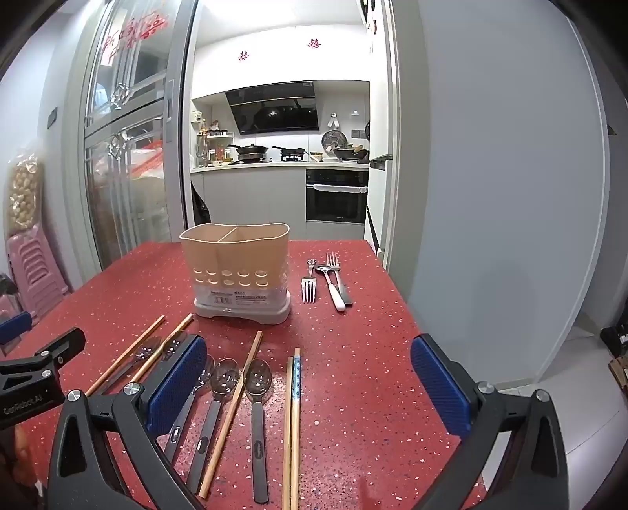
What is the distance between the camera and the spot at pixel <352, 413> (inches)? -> Estimated at 8.4 in.
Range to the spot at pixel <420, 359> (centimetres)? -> 9.4 cm or so.
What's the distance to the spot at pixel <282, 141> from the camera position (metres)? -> Close to 2.330 m.
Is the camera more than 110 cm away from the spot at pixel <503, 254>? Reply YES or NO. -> NO.
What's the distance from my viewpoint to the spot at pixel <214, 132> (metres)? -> Its depth is about 2.254 m.
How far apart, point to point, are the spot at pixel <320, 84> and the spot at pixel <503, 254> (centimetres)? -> Looks like 216.5 cm.
